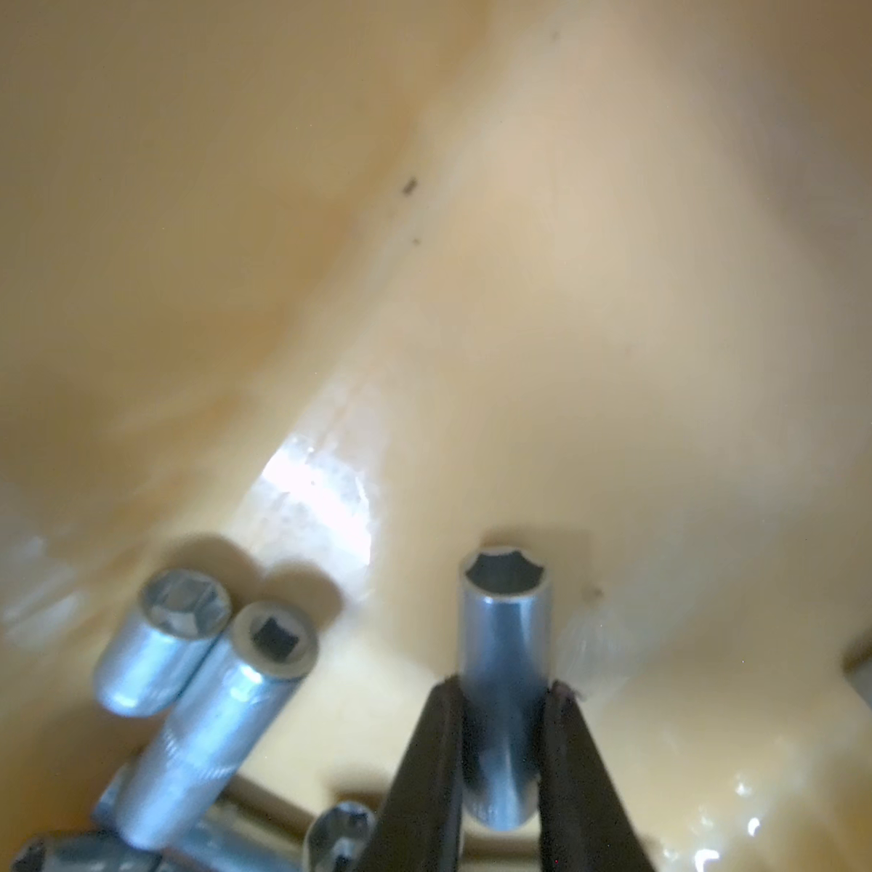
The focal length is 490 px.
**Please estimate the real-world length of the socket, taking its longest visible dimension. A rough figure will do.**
around 49 mm

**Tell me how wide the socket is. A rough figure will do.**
around 15 mm

